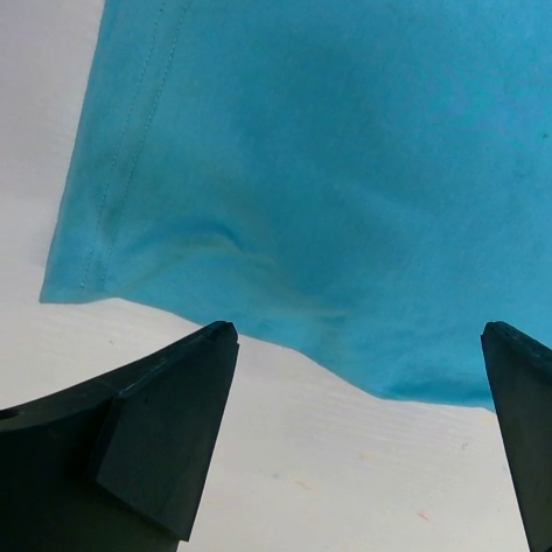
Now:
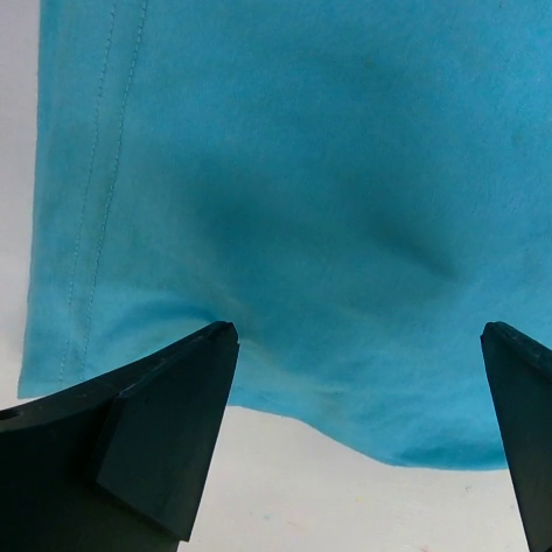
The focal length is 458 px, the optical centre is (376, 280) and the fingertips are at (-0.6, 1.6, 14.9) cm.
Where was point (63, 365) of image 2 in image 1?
[86, 273]
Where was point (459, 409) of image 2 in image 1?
[445, 346]
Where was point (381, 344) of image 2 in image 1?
[380, 275]
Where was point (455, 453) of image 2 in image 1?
[440, 389]
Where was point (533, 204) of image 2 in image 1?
[519, 146]
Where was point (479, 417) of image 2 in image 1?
[462, 358]
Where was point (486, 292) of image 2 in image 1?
[474, 229]
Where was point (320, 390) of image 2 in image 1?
[322, 315]
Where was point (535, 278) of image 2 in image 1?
[517, 219]
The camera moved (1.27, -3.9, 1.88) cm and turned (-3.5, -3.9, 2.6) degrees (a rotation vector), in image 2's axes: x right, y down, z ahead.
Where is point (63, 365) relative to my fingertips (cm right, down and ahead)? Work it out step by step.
Same point in image 1: (86, 273)
Lens distortion: small
Without the rotation = (86, 273) rotated by (3.5, 3.9, -2.6) degrees = (127, 258)
Parallax in y = 258 − 365 = -107 px
Pixels from centre = 258 − 280 = -22 px
Depth = (focal length × move down − pixels from centre × move ahead) / parallax = (458 × (-3.9) − (-22) × 1.88) / (-107) = (-1786.2 − (-41.36)) / (-107) = -1744.84 / (-107) = 16.3 cm
Right of the camera ≈ -11.3 cm
Down from the camera ≈ 3.1 cm
Offset = (right, down, depth) − fingertips = (-11.3, 3.1, 16.3) − (-0.6, 1.6, 14.9) = (-10.7, 1.5, 1.4) cm
Between the fingers? no
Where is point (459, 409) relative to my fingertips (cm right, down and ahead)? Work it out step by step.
Same point in image 1: (445, 346)
Lens distortion: small
Without the rotation = (445, 346) rotated by (3.5, 3.9, -2.6) degrees = (479, 314)
Parallax in y = 314 − 409 = -95 px
Pixels from centre = 314 − 280 = 34 px
Depth = (focal length × move down − pixels from centre × move ahead) / parallax = (458 × (-3.9) − 34 × 1.88) / (-95) = (-1786.2 − 63.92) / (-95) = -1850.12 / (-95) = 19.5 cm
Right of the camera = (x − centre x) × depth / focal length = (459 − 376) × 19.5 / 458 = 3.5 cm
Down from the camera = (y − centre y) × depth / focal length = (409 − 280) × 19.5 / 458 = 5.5 cm
Offset = (right, down, depth) − fingertips = (3.5, 5.5, 19.5) − (-0.6, 1.6, 14.9) = (4.1, 3.9, 4.6) cm
Between the fingers? no
